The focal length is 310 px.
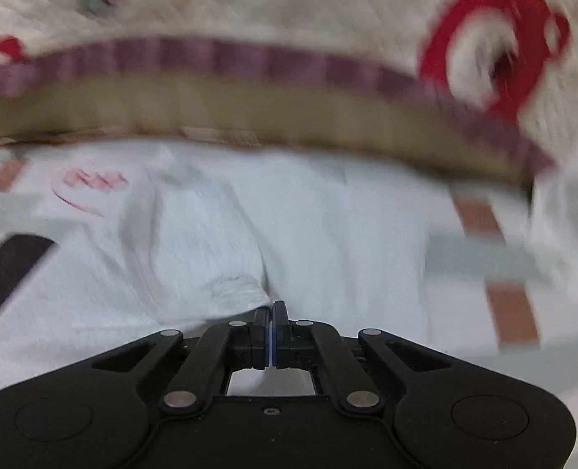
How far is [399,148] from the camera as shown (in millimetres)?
357

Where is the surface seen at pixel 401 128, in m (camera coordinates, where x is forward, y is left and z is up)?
(0.334, -0.133, 0.124)

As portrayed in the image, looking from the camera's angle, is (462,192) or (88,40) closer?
(88,40)

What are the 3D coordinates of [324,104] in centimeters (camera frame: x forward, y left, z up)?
(31.8, -4.1, 14.1)

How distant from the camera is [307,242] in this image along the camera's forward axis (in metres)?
0.266

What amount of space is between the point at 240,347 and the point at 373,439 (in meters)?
0.060

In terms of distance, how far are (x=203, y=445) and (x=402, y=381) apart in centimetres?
4.4

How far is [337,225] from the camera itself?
11.10 inches

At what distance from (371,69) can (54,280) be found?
1.132 ft

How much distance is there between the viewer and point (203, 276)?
0.721ft

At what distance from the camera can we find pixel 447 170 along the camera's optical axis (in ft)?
1.215

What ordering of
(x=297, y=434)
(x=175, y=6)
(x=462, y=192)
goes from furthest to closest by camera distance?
(x=462, y=192)
(x=175, y=6)
(x=297, y=434)

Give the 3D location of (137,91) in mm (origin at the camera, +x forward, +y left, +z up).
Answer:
(304, 173, 168)

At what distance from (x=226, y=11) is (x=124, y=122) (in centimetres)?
19.3

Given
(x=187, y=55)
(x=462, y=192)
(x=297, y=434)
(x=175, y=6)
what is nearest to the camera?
(x=297, y=434)

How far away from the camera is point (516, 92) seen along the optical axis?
0.245 m

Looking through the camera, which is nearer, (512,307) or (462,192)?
(512,307)

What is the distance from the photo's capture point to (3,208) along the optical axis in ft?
0.833

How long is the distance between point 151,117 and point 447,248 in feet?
1.196

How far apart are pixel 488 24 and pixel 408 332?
0.293 metres

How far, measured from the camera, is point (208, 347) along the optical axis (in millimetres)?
83

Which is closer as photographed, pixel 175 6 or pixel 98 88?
pixel 175 6

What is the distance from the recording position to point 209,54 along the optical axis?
0.889 ft
